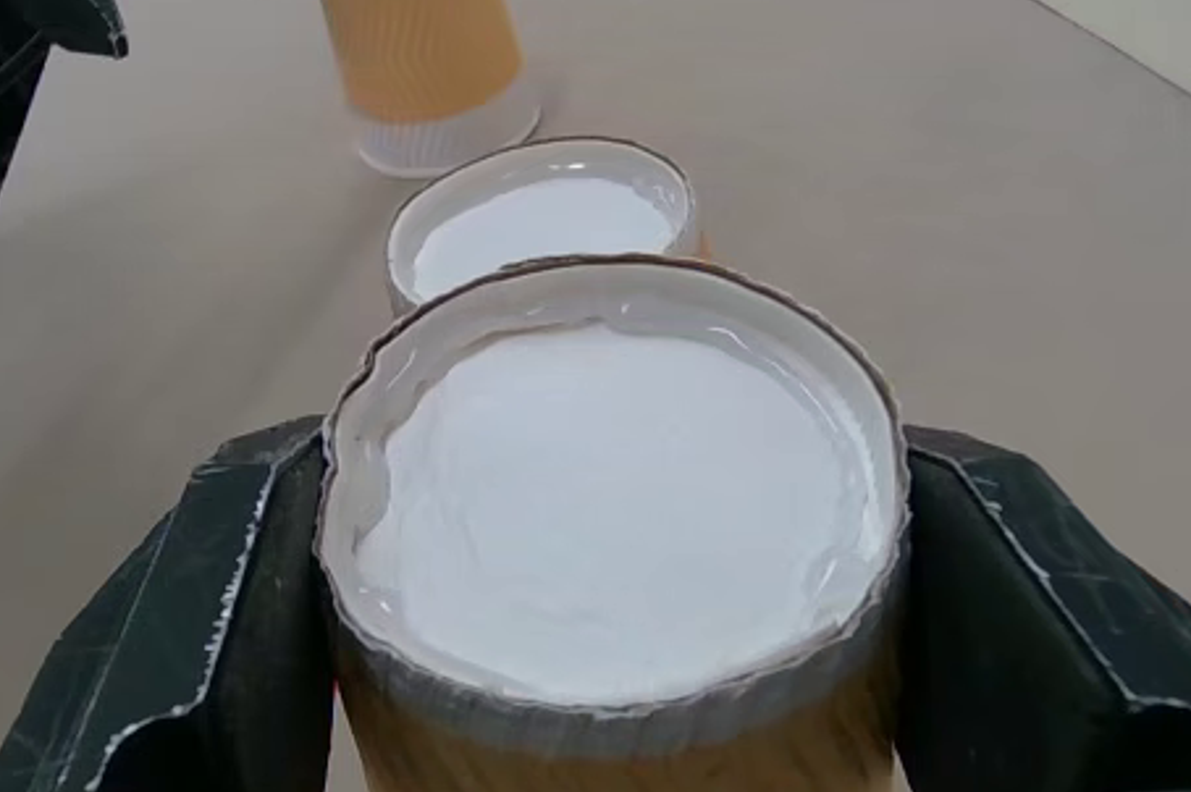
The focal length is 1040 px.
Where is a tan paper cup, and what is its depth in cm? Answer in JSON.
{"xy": [612, 528], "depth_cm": 8.3}
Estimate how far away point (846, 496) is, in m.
0.081
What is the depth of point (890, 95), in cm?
32.8
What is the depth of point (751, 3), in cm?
40.0
